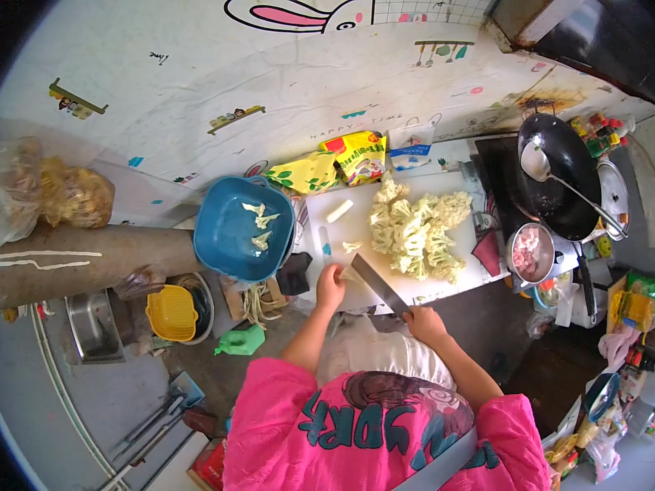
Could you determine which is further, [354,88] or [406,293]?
[406,293]

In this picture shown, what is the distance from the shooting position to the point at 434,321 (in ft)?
1.564

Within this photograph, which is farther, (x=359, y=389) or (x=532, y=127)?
(x=532, y=127)

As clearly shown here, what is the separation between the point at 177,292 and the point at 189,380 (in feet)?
2.948

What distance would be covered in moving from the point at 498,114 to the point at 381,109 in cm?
36.5

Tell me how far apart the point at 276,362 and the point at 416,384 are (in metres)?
0.211

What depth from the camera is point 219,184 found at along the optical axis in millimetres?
566

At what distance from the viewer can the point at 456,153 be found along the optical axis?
633mm

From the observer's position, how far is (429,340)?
45.0 centimetres

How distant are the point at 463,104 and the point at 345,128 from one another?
26.9cm

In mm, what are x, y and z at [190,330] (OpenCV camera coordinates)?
(-571, 339, 889)

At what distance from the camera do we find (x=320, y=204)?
66.5cm

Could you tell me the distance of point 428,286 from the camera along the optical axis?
2.017 feet

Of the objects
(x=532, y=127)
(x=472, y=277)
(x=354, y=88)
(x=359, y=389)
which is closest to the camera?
(x=359, y=389)

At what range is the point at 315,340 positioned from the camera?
0.449 meters

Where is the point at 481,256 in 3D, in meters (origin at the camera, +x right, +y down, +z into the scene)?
(0.422, 0.024, 0.600)

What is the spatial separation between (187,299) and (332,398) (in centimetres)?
81.5

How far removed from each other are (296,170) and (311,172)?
0.034 metres

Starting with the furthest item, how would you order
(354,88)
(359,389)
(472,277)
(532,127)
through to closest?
1. (472,277)
2. (532,127)
3. (354,88)
4. (359,389)

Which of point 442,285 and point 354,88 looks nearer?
point 354,88

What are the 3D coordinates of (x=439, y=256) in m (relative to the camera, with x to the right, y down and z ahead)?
(0.280, 0.025, 0.590)

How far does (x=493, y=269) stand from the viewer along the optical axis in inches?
23.42

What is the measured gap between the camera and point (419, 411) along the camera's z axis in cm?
22.6
